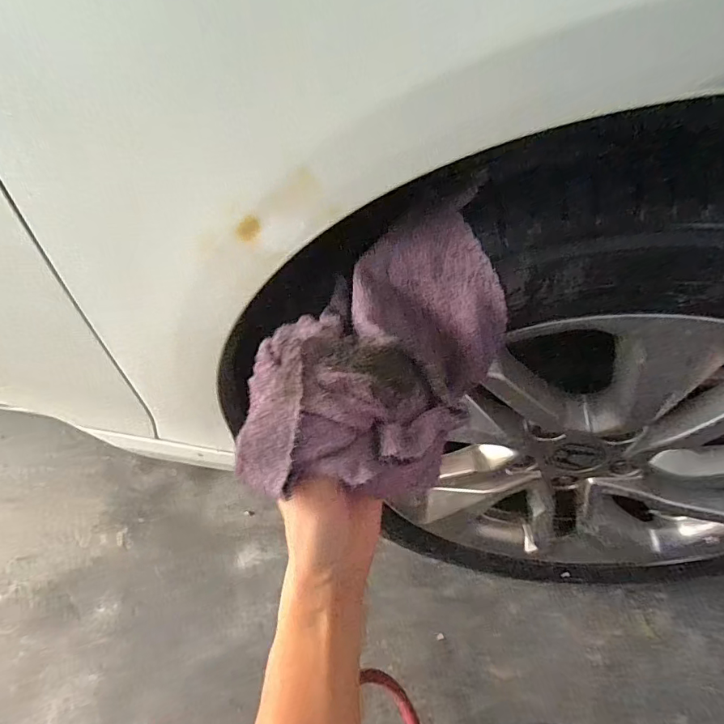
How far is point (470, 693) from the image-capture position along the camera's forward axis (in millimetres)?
616

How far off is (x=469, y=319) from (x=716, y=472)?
0.336m

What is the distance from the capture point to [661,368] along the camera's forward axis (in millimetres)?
362

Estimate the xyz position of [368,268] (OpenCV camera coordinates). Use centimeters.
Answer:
(0.5, -6.6, 32.3)

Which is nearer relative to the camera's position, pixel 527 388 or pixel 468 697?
pixel 527 388

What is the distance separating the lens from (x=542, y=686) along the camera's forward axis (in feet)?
2.023

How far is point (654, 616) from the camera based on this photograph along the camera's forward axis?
0.672 m

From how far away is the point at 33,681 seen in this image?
63.6cm

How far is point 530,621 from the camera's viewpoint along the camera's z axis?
665 mm

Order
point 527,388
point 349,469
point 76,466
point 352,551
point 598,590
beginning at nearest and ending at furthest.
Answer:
point 349,469 < point 352,551 < point 527,388 < point 598,590 < point 76,466

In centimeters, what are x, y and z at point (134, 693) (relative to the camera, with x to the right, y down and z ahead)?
(-30.7, 44.8, 62.0)

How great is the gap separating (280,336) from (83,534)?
69.7 centimetres

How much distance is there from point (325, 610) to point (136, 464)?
69.0 cm

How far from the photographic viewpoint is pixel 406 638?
25.81 inches

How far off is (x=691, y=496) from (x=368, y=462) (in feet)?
1.437

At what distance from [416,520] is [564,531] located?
20.0 cm

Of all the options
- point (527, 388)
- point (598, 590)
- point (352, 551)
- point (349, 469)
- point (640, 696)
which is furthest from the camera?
point (598, 590)

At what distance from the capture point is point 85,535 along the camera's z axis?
76.4 cm

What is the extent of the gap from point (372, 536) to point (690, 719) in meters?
0.618

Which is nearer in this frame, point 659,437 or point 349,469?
point 349,469

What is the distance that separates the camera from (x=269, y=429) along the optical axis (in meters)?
0.253

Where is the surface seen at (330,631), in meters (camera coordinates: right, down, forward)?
(-0.020, 0.164, 0.280)

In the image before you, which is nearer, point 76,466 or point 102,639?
point 102,639
